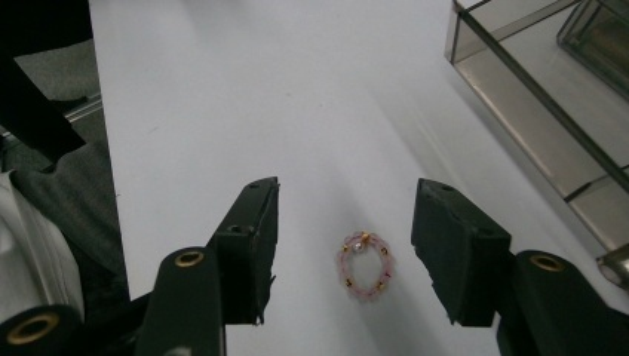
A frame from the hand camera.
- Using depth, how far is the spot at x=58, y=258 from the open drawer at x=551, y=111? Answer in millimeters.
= 372
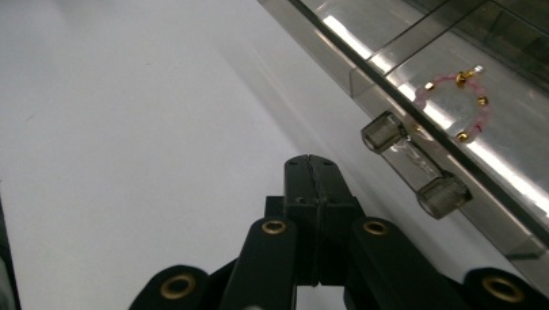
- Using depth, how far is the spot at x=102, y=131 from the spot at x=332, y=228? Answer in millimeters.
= 167
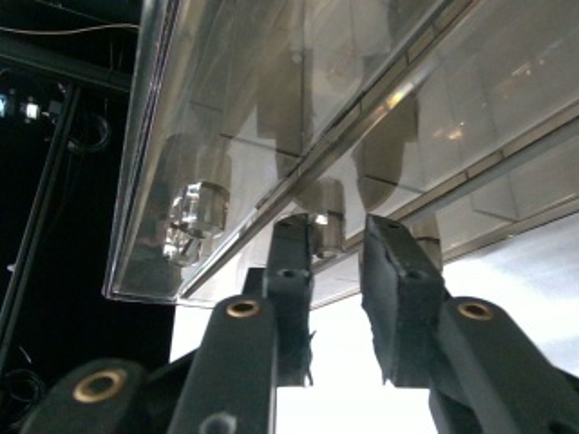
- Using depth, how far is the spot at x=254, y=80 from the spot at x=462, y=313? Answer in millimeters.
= 50
